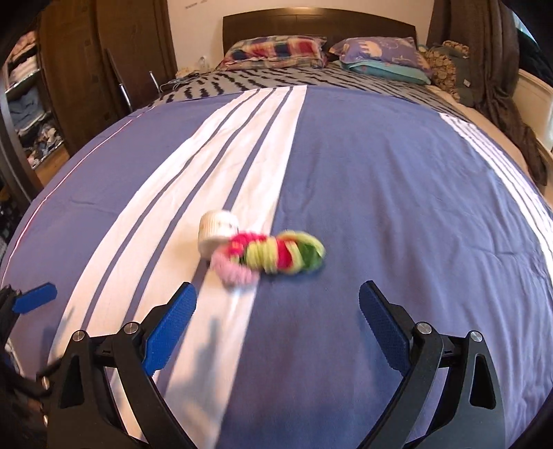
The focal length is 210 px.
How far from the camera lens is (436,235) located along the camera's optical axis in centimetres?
16.3

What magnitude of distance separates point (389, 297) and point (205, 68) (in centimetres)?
201.4

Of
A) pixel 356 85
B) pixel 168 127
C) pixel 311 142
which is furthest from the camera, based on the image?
pixel 356 85

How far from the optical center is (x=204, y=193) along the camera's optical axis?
22.7cm

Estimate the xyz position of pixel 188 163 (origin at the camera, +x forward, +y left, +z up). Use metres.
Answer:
(0.283, 0.127, 0.093)

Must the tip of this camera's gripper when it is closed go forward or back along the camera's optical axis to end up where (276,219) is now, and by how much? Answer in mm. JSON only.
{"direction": "forward", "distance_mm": 62}

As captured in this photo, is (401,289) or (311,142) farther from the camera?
(311,142)

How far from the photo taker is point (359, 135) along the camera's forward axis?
0.303m

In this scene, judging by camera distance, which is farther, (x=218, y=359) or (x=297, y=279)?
(x=297, y=279)

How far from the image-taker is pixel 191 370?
107mm

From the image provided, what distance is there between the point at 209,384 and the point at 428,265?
18.5 centimetres

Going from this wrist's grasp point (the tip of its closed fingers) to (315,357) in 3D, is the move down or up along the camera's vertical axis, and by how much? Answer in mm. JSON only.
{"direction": "down", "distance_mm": 42}

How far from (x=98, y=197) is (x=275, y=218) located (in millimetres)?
297

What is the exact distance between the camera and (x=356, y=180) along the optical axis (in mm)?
222

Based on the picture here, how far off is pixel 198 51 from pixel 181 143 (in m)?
1.740

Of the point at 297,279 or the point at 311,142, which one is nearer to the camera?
the point at 297,279

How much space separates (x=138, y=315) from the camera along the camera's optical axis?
0.442 ft

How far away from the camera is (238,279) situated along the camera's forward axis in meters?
0.140

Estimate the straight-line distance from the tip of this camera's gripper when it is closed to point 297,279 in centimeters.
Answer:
2.5

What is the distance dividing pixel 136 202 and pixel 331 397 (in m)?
0.288

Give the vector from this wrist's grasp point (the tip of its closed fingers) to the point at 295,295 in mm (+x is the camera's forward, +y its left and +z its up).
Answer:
(13, -12, -10)

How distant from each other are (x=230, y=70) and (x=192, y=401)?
1.468 meters

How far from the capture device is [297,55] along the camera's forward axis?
931 millimetres

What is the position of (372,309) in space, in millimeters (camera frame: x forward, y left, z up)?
(94, -48, -41)

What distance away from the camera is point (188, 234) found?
18.7cm

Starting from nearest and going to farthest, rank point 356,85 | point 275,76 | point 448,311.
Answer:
point 448,311, point 356,85, point 275,76

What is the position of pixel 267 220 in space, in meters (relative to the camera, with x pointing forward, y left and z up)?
(0.190, 0.007, 0.006)
